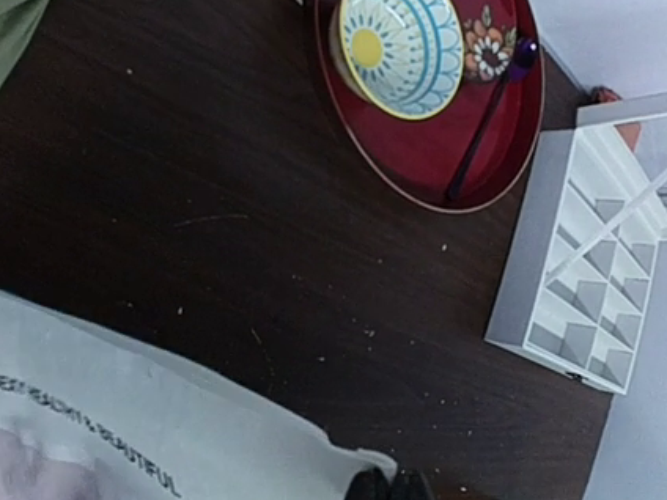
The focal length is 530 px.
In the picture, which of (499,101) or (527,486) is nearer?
(499,101)

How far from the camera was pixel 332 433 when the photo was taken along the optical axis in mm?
415

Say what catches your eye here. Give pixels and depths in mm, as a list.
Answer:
- round red tray (416, 150): 448 mm
- blue-patterned bowl (400, 36): 403 mm
- dark spoon (474, 136): 493 mm

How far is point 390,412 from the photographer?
0.45 metres

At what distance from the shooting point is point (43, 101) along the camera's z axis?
0.883 ft

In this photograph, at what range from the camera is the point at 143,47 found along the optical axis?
302 millimetres

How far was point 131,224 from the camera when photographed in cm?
30.9

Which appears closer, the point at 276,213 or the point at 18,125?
the point at 18,125

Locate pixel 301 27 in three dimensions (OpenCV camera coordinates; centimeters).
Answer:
(-2.6, -16.5, 37.0)

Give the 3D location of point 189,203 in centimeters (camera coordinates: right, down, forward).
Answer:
(-9.3, -2.9, 33.2)

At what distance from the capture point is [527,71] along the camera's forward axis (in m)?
0.52

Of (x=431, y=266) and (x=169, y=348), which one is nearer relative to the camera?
(x=169, y=348)

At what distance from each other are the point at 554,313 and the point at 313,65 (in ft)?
1.36

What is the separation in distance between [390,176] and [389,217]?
0.111 feet

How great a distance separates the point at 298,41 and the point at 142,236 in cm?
18.1

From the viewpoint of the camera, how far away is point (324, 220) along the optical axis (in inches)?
15.64

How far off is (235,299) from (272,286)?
3.1 centimetres

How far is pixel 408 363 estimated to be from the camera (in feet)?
1.51
